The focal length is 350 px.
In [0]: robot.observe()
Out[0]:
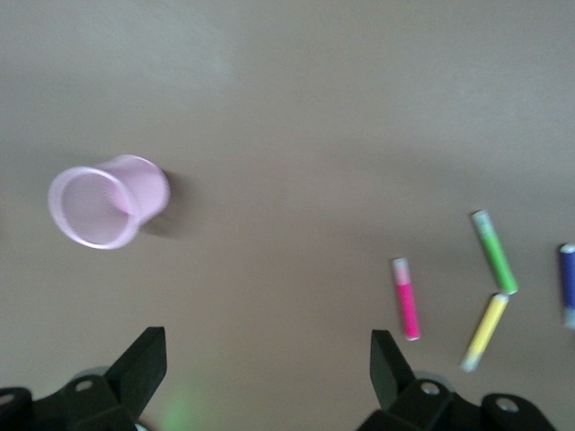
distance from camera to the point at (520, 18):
37 cm.
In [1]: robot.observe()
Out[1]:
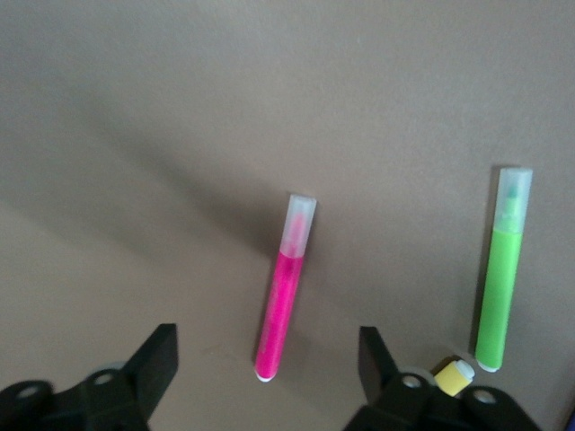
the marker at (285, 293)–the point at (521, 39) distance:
18 cm.
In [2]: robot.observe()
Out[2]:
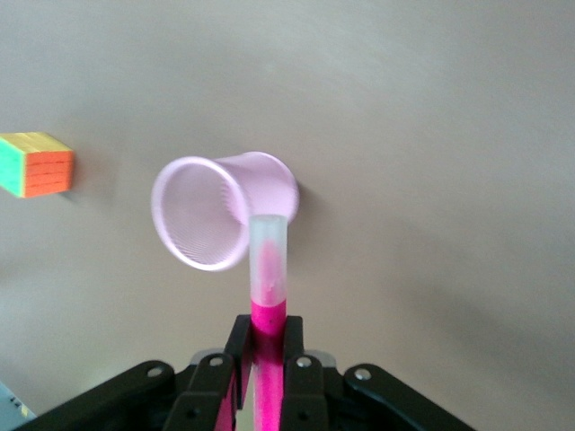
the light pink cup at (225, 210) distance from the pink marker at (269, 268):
23 cm.
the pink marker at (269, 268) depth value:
14 cm.
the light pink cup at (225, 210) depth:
36 cm.
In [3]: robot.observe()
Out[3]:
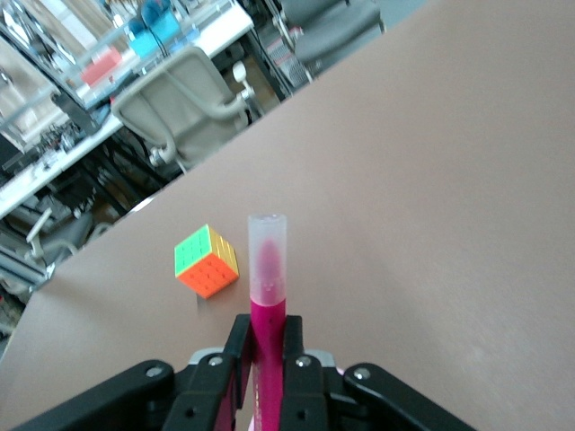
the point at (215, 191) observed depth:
66 cm.
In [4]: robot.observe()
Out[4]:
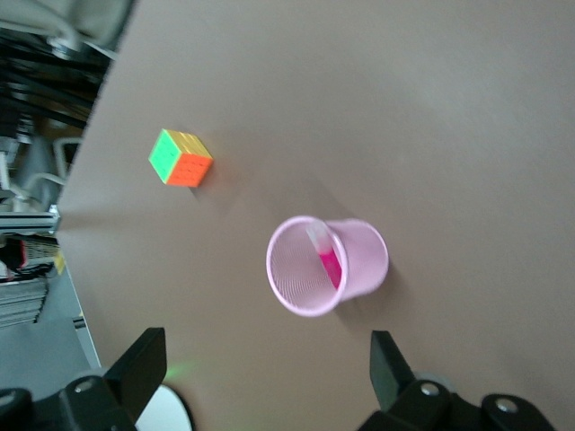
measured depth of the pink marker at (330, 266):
34 cm.
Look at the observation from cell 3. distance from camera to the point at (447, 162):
40 cm.
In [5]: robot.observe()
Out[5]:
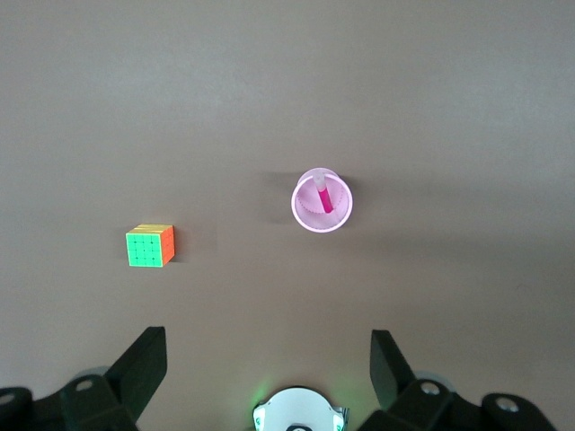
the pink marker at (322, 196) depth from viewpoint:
54 cm.
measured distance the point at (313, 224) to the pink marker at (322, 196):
5 cm.
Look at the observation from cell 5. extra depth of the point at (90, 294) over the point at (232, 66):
12 cm.
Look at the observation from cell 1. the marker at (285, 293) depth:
22 cm.
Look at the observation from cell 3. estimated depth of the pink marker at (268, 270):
13 cm.
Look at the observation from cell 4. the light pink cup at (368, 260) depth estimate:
33 cm.
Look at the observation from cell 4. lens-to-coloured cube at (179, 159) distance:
50 cm.
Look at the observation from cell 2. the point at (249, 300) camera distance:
39 cm.
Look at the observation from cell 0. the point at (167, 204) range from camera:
46 cm.
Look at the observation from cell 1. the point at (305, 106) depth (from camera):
19 cm.
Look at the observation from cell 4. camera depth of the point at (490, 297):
31 cm.
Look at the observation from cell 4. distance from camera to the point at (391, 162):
36 cm.
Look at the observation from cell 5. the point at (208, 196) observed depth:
62 cm.
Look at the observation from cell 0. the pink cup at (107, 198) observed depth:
45 cm.
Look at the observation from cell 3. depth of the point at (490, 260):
30 cm.
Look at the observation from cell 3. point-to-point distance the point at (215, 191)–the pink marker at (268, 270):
55 cm.
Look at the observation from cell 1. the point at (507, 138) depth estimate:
18 cm.
